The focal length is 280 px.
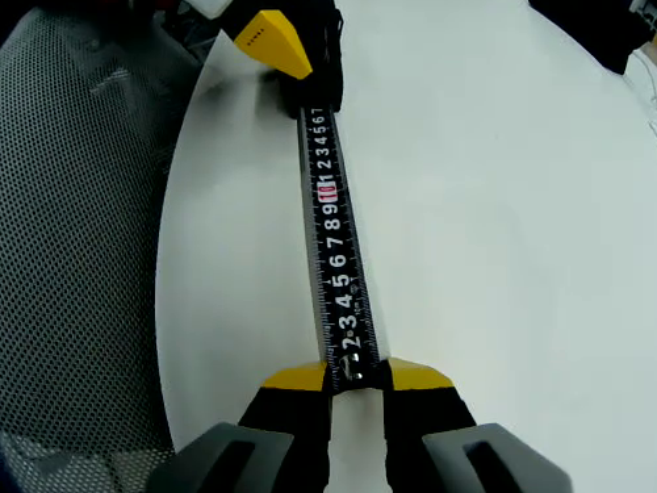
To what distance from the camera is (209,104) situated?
0.210 metres

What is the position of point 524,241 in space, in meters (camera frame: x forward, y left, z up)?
(0.137, -0.116, 0.002)

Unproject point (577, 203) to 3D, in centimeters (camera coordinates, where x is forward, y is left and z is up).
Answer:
(13.9, -17.7, 2.9)

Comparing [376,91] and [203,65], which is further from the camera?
[203,65]

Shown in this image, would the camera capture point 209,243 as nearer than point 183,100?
Yes

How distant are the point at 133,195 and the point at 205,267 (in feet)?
0.320

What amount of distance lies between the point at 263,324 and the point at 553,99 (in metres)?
0.309

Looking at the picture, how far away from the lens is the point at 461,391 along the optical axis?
116 mm

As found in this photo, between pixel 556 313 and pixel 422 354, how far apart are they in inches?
3.40

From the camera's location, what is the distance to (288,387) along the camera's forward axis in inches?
3.35

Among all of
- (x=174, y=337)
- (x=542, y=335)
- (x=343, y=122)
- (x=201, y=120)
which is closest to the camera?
(x=542, y=335)

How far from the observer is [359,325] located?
123 millimetres

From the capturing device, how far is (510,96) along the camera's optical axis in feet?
0.583

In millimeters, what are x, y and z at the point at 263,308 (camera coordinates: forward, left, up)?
(143, 35, -33)

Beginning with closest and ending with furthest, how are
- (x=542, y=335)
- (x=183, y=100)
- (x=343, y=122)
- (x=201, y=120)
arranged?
(x=542, y=335)
(x=343, y=122)
(x=201, y=120)
(x=183, y=100)

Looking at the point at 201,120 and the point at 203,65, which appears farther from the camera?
the point at 203,65

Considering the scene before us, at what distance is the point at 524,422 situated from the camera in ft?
0.333

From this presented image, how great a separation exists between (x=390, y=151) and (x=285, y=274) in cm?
9.9

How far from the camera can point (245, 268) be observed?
0.152m

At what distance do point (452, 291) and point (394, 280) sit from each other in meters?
0.031

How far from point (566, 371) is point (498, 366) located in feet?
0.170

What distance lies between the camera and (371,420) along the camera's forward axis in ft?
0.384

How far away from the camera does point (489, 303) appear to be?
12.9cm
